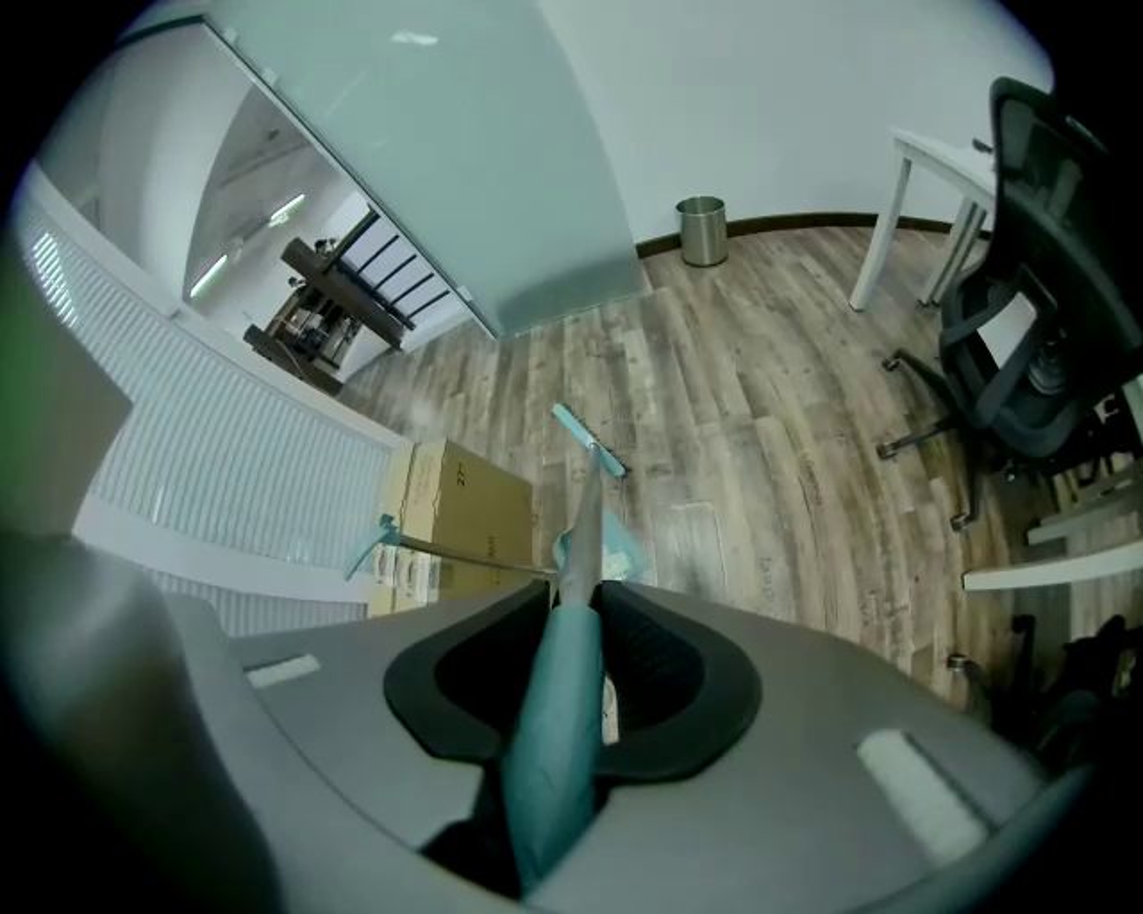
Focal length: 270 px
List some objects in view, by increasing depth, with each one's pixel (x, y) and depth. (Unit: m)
- cardboard box: [443, 493], 0.607 m
- teal dustpan: [624, 559], 0.798 m
- metal trash can: [702, 218], 0.934 m

